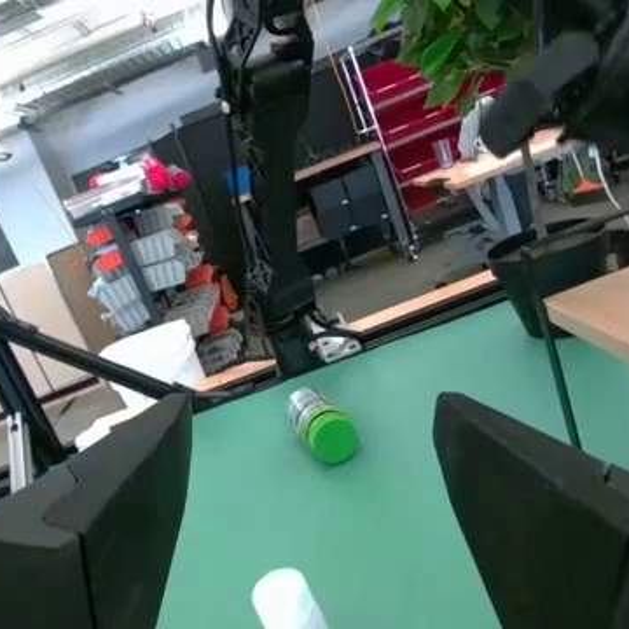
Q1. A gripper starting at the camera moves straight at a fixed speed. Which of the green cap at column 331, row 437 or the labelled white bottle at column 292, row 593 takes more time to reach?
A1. the green cap

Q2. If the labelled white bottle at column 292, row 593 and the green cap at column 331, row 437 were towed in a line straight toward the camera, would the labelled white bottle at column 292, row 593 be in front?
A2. yes

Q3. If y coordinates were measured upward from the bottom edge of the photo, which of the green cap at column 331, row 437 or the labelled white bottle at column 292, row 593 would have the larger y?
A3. the green cap

